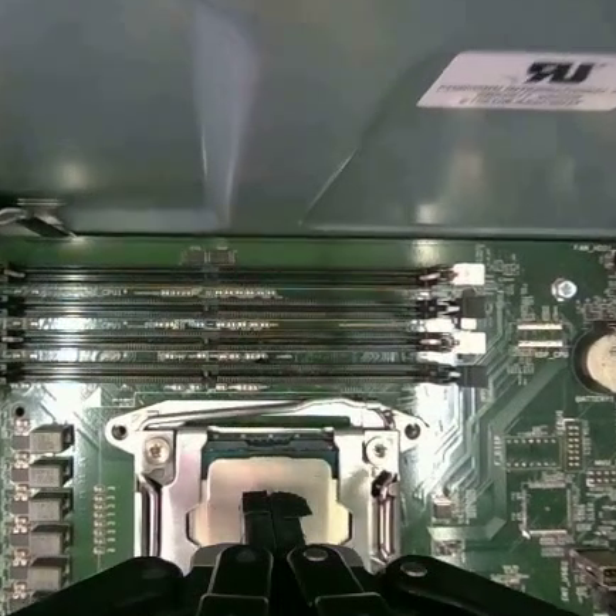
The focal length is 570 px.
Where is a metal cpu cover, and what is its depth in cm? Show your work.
Location: (202, 452)
Endpoints: (136, 484), (398, 484)
Apparent span = 398 - 136 = 262 px
Actual span ≈ 8.2 cm
Depth = focal length * actual span / apparent span = 570 * 8.2 / 262 = 17.8 cm
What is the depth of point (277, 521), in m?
0.144
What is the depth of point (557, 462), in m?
0.184
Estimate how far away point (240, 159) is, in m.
0.112
